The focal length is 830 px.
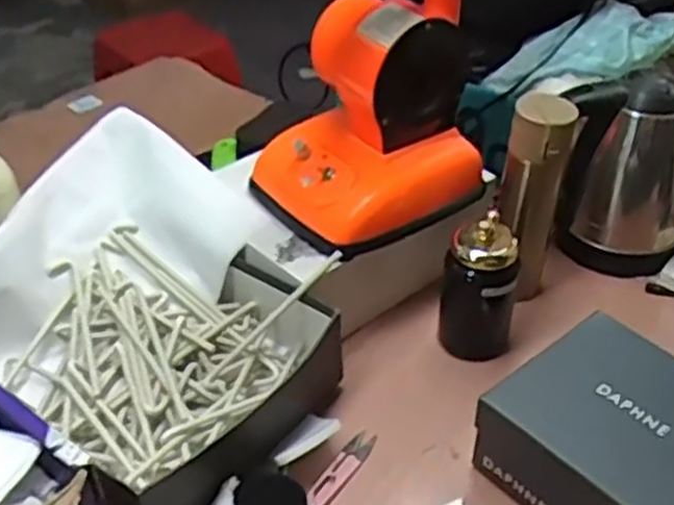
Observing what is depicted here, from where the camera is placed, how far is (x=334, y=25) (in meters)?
0.847

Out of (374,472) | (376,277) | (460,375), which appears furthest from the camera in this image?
(376,277)

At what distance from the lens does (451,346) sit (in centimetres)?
90.5

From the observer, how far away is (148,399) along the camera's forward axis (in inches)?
30.08

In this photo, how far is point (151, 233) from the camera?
918 mm

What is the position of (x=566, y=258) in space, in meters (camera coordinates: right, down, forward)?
(0.276, 0.007, 0.977)

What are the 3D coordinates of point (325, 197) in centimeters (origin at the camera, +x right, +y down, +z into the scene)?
(-1.1, -5.4, 82.6)

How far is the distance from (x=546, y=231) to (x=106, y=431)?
20.27 inches

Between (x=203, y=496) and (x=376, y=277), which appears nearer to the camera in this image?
(x=203, y=496)

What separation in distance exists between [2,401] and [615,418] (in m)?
0.495

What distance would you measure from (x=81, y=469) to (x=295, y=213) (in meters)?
0.358

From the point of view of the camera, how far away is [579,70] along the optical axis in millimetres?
1027

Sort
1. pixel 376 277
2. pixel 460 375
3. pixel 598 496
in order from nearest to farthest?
pixel 598 496
pixel 460 375
pixel 376 277

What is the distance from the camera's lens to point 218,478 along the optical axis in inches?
27.39

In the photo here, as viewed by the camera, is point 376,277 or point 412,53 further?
point 376,277

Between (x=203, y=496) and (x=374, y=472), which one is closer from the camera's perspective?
(x=203, y=496)

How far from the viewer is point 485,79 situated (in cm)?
104.0

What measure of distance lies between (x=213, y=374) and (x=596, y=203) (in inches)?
22.91

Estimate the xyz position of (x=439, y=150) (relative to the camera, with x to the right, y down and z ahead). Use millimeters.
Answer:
(108, -107, 868)

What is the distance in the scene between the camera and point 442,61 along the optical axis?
32.69 inches

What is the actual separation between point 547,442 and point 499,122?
1.728 ft

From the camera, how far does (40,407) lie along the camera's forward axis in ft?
2.686

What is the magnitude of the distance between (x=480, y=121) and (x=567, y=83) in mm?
126
